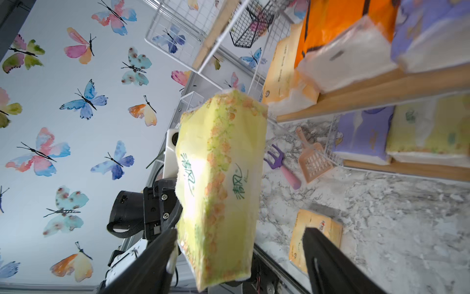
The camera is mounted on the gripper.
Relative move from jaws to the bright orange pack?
3.7 in right, 4.9 in up and 5.5 in forward from the fingertips.

